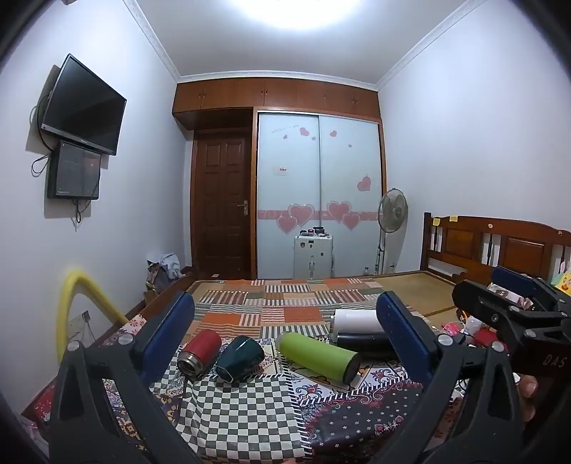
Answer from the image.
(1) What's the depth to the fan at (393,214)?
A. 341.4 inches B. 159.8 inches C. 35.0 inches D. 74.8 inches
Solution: D. 74.8 inches
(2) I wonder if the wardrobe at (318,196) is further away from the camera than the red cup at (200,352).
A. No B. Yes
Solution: B. Yes
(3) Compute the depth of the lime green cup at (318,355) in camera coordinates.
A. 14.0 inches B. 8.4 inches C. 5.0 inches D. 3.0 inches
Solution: A. 14.0 inches
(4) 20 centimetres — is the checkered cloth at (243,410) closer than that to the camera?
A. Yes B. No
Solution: B. No
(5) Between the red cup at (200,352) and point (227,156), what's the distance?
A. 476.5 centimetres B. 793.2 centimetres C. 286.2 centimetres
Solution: C. 286.2 centimetres
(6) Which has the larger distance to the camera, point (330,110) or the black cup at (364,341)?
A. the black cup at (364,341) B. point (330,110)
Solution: B. point (330,110)
